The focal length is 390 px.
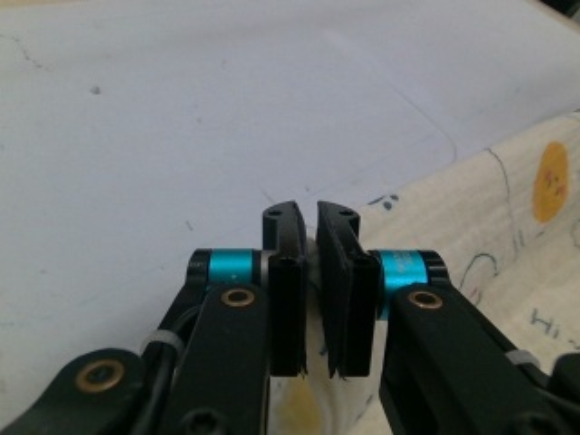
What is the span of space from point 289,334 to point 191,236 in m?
0.103

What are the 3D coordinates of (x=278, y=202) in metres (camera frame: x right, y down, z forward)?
(-0.006, -0.008, 0.196)

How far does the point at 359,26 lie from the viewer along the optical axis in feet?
1.100

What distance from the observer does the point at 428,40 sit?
35.2cm

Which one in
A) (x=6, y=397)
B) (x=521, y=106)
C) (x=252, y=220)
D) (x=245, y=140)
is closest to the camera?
(x=6, y=397)

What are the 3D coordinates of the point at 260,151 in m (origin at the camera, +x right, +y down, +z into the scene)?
(-0.017, -0.036, 0.213)

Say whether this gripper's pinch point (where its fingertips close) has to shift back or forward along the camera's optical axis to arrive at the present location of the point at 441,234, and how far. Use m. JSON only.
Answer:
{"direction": "forward", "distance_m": 0.035}

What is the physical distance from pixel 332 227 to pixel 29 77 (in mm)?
203

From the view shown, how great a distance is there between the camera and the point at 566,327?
0.629ft

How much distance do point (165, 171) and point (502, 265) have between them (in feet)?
0.542

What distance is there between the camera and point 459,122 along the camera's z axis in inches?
11.16

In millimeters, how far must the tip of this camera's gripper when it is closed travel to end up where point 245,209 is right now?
79

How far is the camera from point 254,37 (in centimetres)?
28.3

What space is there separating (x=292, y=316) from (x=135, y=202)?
0.122 meters

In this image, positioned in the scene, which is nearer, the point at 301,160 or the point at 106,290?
the point at 106,290

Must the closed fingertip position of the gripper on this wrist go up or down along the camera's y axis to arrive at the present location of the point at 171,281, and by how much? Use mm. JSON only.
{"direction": "down", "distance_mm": 18}

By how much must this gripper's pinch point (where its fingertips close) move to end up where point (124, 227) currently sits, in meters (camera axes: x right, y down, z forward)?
(-0.074, -0.003, 0.051)

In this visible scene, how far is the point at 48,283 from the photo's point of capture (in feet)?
0.467

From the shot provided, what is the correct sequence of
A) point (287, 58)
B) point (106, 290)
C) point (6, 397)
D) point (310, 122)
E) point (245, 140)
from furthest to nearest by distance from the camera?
point (287, 58)
point (310, 122)
point (245, 140)
point (106, 290)
point (6, 397)

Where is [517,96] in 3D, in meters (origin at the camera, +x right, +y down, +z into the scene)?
(0.185, -0.099, 0.330)

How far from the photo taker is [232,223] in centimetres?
18.1

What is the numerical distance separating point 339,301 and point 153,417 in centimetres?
4.1

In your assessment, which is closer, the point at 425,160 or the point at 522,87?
the point at 425,160

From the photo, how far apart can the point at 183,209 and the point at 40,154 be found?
0.234ft

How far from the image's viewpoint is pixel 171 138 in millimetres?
202

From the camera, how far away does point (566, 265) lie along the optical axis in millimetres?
210

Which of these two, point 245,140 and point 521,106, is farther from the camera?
point 521,106
